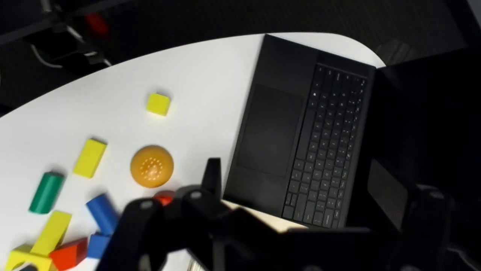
Now find how far the yellow block located at <94, 148> is from the orange dome located at <152, 162>. I need it in centimetres. Leave out the unit.
9.6
Width of the yellow block located at <94, 148> please. I need it in centimetres. Leave out the unit.
3.2
How long is the yellow block located at <94, 148> physically? I need it in centimetres. Leave out the unit.
5.9
What would you say the width of the orange dome located at <152, 162> is? I need it in centimetres. Leave out the unit.
6.8
What depth does the camera see the yellow block located at <94, 148> at? I need it in centimetres. Leave out the unit.
44.7
